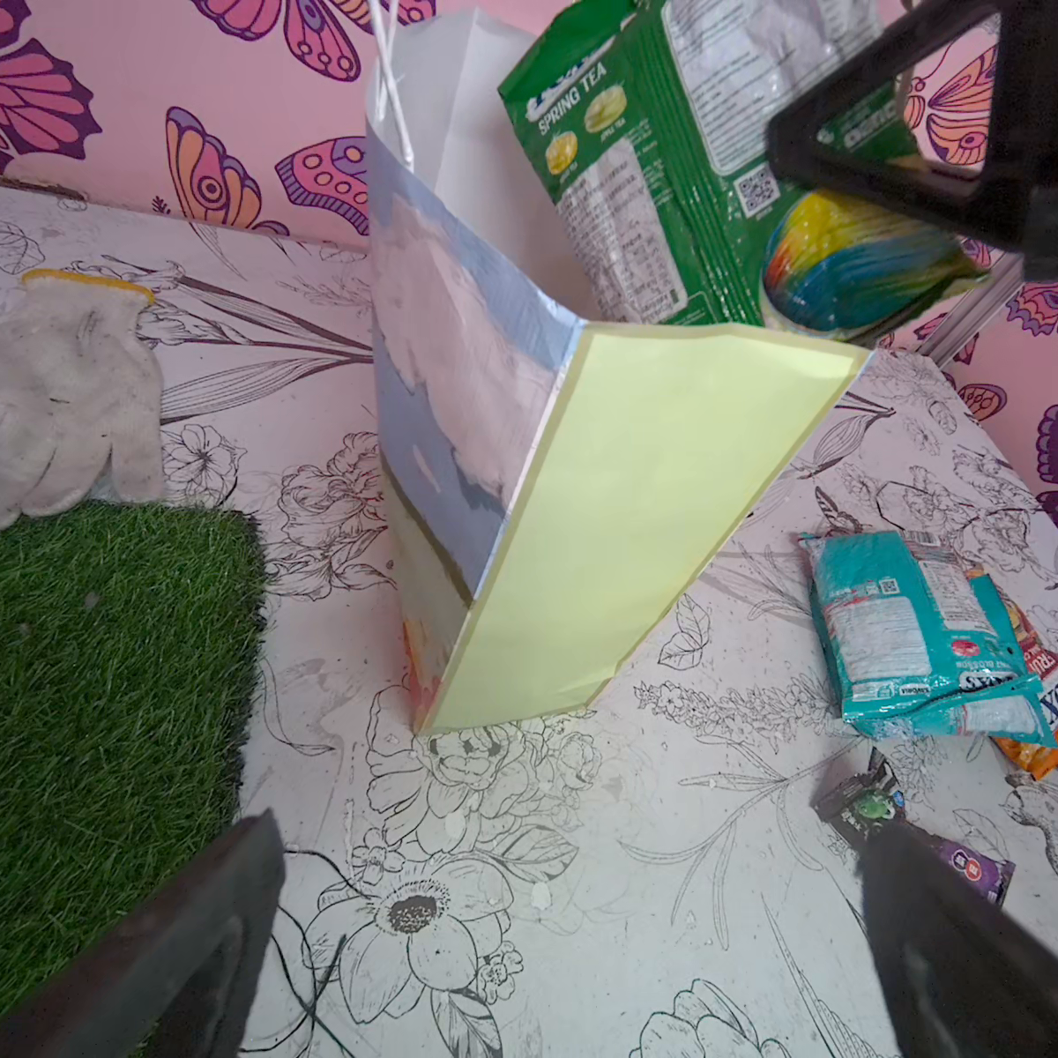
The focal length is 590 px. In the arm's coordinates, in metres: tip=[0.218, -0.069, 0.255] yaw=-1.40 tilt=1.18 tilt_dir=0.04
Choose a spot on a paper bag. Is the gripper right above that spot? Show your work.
Paper bag: at (585, 450)
Where the gripper would land: (390, 982)
Offset right in the picture ≈ 0.019 m
Offset up in the picture ≈ 0.122 m
Picture right, in the arm's axes = (cos(yaw), sin(yaw)) = (cos(-1.40), sin(-1.40)) = (0.170, -0.985)
Picture up, in the arm's axes = (-sin(yaw), cos(yaw)) = (0.985, 0.170)
Move = offset right × picture right + offset up × picture up = 0.019 × (0.170, -0.985) + 0.122 × (0.985, 0.170) = (0.123, 0.002) m
Goal = tip + move = (0.218, -0.069) + (0.123, 0.002) = (0.341, -0.067) m
Length of the move = √(0.123² + 0.002²) = 0.123 m
Lined up (within 0.02 m)? 0.123 ≥ 0.02, so no
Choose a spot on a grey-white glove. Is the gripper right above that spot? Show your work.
Grey-white glove: at (56, 391)
Where the gripper would land: (390, 982)
Offset right in the picture ≈ -0.258 m
Offset up in the picture ≈ 0.278 m
Picture right, in the arm's axes = (cos(yaw), sin(yaw)) = (cos(-1.40), sin(-1.40)) = (0.170, -0.985)
Picture up, in the arm's axes = (-sin(yaw), cos(yaw)) = (0.985, 0.170)
Move = offset right × picture right + offset up × picture up = -0.258 × (0.170, -0.985) + 0.278 × (0.985, 0.170) = (0.230, 0.301) m
Goal = tip + move = (0.218, -0.069) + (0.230, 0.301) = (0.448, 0.232) m
Length of the move = √(0.230² + 0.301²) = 0.379 m
Lined up (within 0.02 m)? 0.379 ≥ 0.02, so no
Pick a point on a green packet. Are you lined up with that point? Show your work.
Green packet: at (644, 93)
Where the gripper would land: (390, 982)
Offset right in the picture ≈ 0.016 m
Offset up in the picture ≈ 0.213 m
Picture right, in the arm's axes = (cos(yaw), sin(yaw)) = (cos(-1.40), sin(-1.40)) = (0.170, -0.985)
Picture up, in the arm's axes = (-sin(yaw), cos(yaw)) = (0.985, 0.170)
Move = offset right × picture right + offset up × picture up = 0.016 × (0.170, -0.985) + 0.213 × (0.985, 0.170) = (0.213, 0.020) m
Goal = tip + move = (0.218, -0.069) + (0.213, 0.020) = (0.431, -0.049) m
Length of the move = √(0.213² + 0.020²) = 0.214 m
Lined up (within 0.02 m)? 0.214 ≥ 0.02, so no
